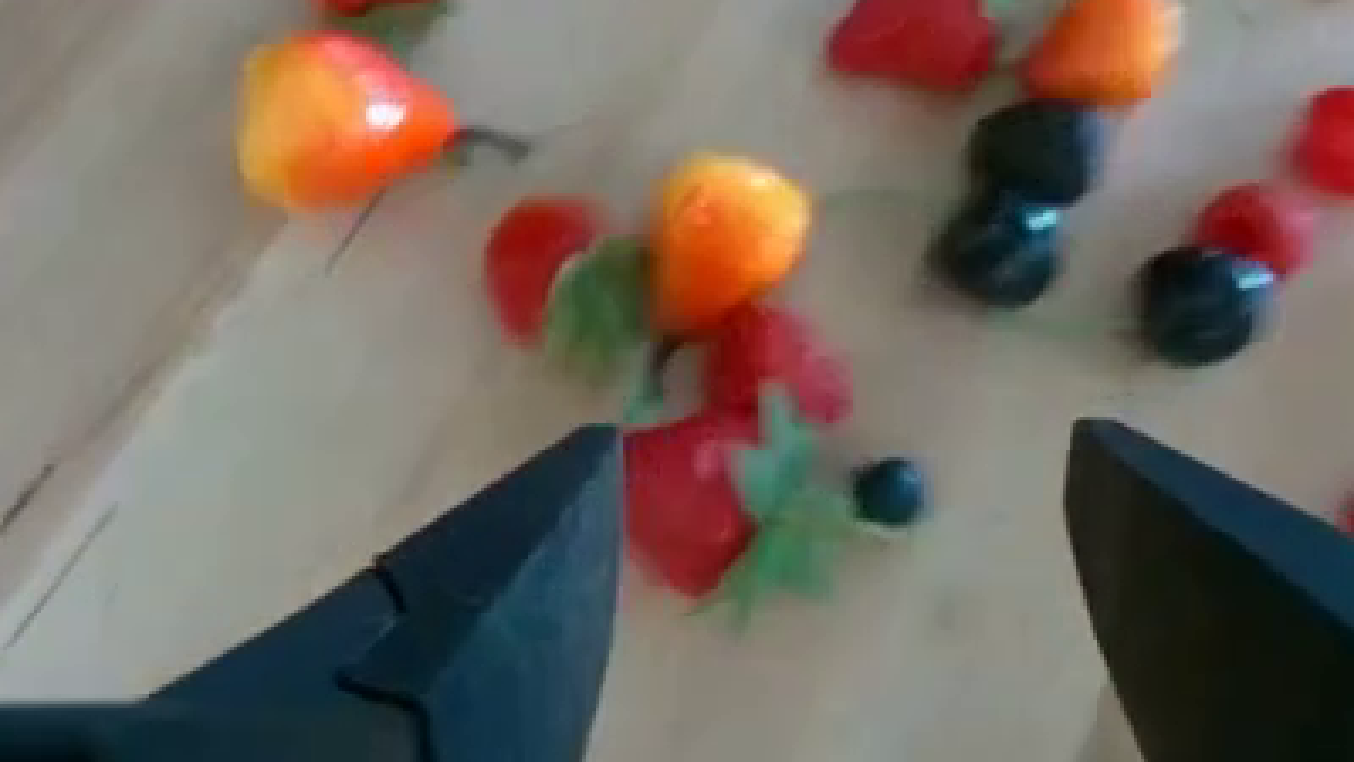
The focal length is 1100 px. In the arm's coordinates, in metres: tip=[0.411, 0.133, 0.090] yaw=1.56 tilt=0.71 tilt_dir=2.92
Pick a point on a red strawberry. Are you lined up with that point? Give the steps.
Red strawberry: pixel (702, 506)
Spot straight below the gripper: (751, 564)
Offset right in the picture ≈ -0.009 m
Offset up in the picture ≈ 0.008 m
Picture right, in the arm's axes = (cos(yaw), sin(yaw)) = (cos(1.56), sin(1.56)) = (0.011, 1.000)
Picture up, in the arm's axes = (-sin(yaw), cos(yaw)) = (-1.000, 0.011)
Move = offset right × picture right + offset up × picture up = -0.009 × (0.011, 1.000) + 0.008 × (-1.000, 0.011) = (-0.008, -0.009) m
Goal = tip + move = (0.411, 0.133) + (-0.008, -0.009) = (0.403, 0.124) m
Distance to move = √((-0.008)² + (-0.009)²) = 0.012 m
Lined up (within 0.02 m)? 0.012 < 0.02, so yes
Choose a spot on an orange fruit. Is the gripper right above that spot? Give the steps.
Orange fruit: pixel (726, 228)
Spot straight below the gripper: (751, 564)
Offset right in the picture ≈ -0.006 m
Offset up in the picture ≈ 0.056 m
Picture right, in the arm's axes = (cos(yaw), sin(yaw)) = (cos(1.56), sin(1.56)) = (0.011, 1.000)
Picture up, in the arm's axes = (-sin(yaw), cos(yaw)) = (-1.000, 0.011)
Move = offset right × picture right + offset up × picture up = -0.006 × (0.011, 1.000) + 0.056 × (-1.000, 0.011) = (-0.056, -0.005) m
Goal = tip + move = (0.411, 0.133) + (-0.056, -0.005) = (0.355, 0.128) m
Distance to move = √((-0.056)² + (-0.005)²) = 0.056 m
Lined up (within 0.02 m)? 0.056 ≥ 0.02, so no
